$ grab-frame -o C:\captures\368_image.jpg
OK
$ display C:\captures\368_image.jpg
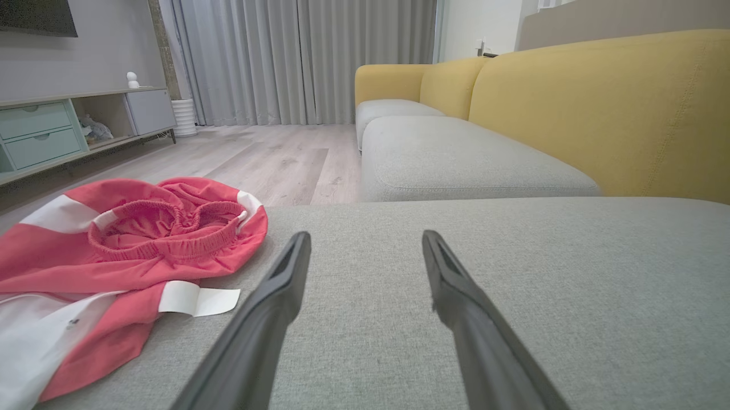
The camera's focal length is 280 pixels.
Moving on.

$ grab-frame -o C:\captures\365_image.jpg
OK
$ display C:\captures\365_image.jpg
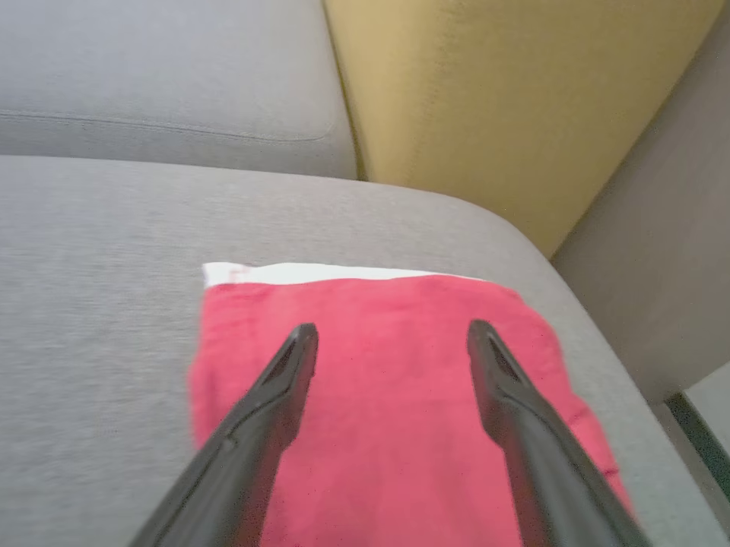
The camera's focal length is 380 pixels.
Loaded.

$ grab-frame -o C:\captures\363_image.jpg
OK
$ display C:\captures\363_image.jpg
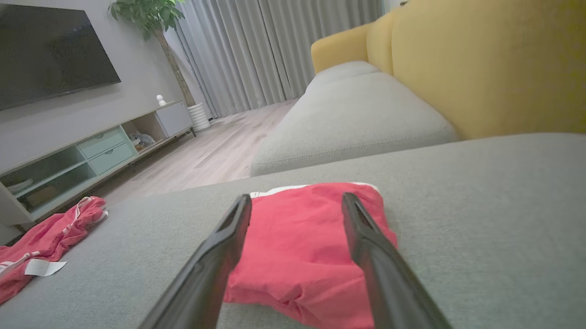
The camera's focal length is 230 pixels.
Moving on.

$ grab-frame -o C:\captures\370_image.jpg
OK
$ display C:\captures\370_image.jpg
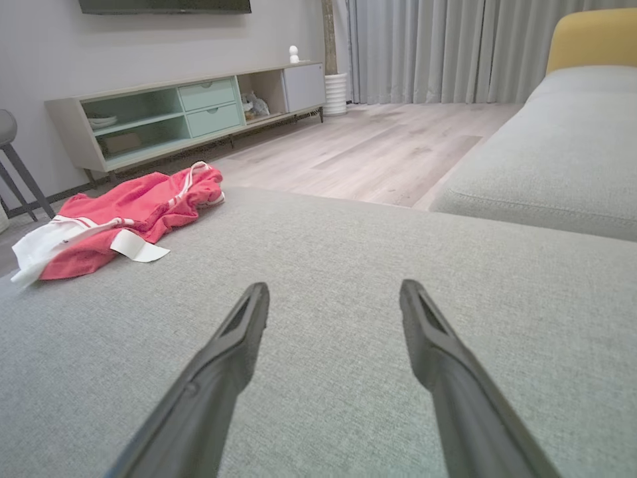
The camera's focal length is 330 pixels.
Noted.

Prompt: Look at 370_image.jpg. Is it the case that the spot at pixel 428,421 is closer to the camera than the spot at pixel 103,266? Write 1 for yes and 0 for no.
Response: 1

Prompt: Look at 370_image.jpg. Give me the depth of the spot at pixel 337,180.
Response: 1.68 m

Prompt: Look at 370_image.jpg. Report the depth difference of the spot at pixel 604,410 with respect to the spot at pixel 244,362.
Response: 0.06 m

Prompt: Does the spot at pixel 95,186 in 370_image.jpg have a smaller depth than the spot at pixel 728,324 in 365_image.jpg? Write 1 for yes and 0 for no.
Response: 0

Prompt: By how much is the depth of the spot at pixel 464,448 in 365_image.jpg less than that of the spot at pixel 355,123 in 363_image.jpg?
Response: 0.45 m

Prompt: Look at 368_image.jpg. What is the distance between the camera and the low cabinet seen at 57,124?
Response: 1.48 m

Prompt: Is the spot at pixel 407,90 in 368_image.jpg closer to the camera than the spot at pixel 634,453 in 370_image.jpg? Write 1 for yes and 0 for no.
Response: 0

